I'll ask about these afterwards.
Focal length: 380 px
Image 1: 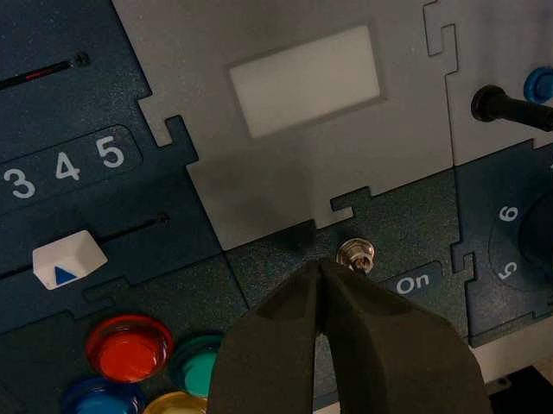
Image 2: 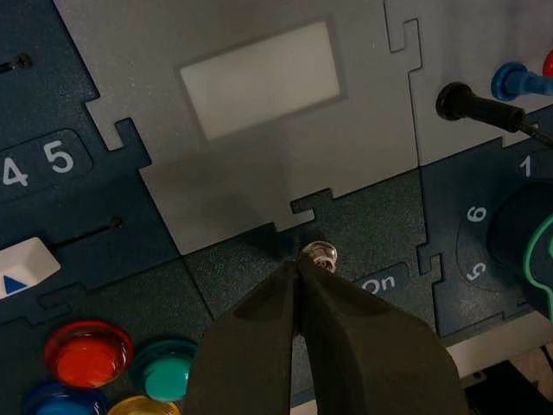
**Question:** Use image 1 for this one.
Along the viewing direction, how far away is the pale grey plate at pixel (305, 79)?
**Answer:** 126 millimeters

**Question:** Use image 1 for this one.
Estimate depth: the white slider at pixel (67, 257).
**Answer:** 119 millimeters

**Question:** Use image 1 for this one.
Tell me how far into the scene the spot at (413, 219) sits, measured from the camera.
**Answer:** 156 millimeters

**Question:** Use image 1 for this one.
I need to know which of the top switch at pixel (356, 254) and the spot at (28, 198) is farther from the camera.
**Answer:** the top switch at pixel (356, 254)

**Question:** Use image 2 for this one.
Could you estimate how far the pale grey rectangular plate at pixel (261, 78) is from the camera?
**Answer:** 121 millimeters

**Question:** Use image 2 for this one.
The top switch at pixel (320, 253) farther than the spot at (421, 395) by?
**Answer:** 82 millimeters

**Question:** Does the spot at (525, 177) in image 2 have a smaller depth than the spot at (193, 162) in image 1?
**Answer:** no

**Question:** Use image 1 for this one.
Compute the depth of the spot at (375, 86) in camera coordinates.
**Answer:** 131 millimeters

